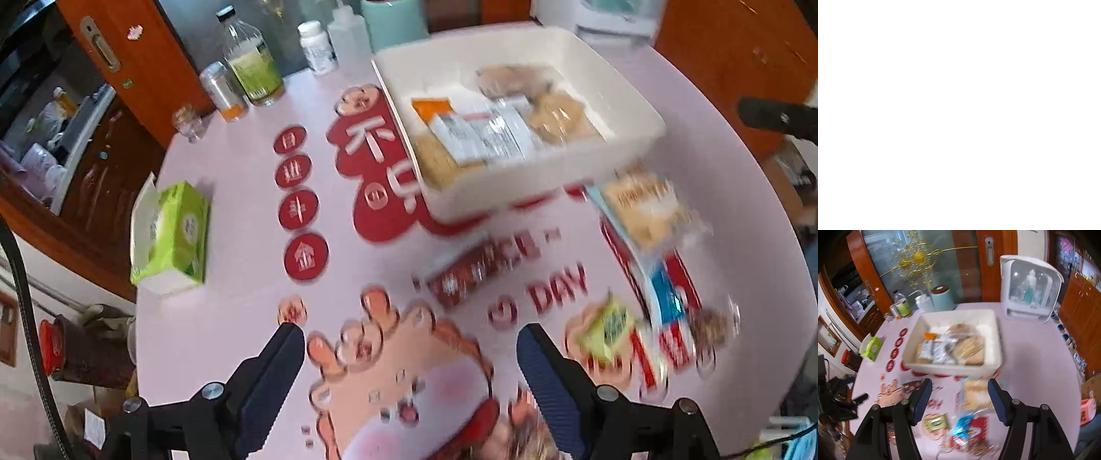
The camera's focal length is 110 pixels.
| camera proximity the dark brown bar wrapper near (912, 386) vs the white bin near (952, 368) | The white bin. |
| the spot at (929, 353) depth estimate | 0.366 m. |
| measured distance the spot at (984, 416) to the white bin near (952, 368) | 0.173 m. |
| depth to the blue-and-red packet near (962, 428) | 0.242 m. |
